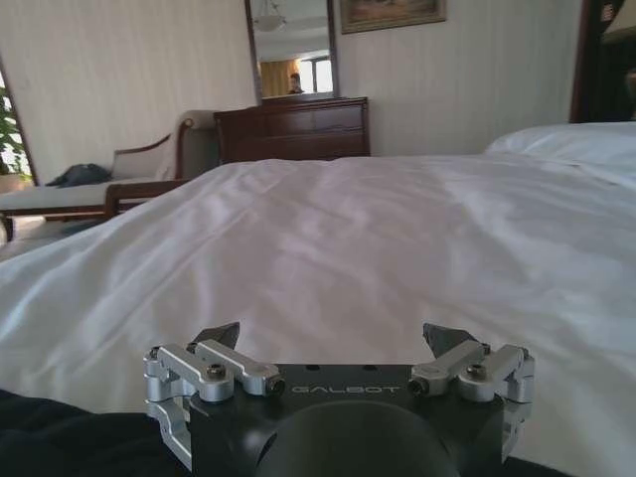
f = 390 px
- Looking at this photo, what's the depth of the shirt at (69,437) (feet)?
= 0.7
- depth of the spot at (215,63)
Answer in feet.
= 10.9
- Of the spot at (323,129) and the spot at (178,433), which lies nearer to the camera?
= spot at (178,433)
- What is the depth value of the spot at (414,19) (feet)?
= 9.9
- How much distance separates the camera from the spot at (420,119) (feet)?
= 10.6
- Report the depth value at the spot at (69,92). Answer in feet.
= 11.6
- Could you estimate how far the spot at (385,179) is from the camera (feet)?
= 3.0
